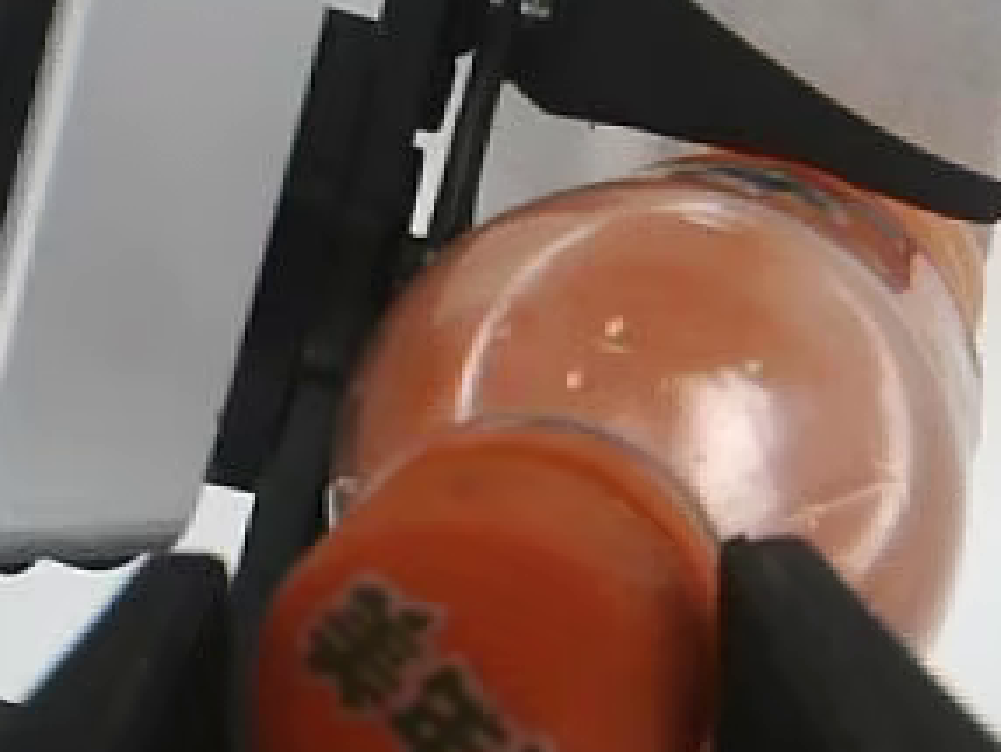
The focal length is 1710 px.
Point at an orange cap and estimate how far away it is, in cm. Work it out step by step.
Pixel: (488, 659)
Opposite edges: (257, 683), (712, 683)
Span in pixels = 712 - 257 = 455 px
True span ≈ 3.0 cm
Distance from the camera = focal length · true span / span in pixels = 1710 · 3.0 / 455 = 11.3 cm
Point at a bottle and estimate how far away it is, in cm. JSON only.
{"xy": [649, 369], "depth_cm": 14.5}
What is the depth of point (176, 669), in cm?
9.9
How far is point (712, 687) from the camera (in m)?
0.112
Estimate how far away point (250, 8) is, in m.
0.148
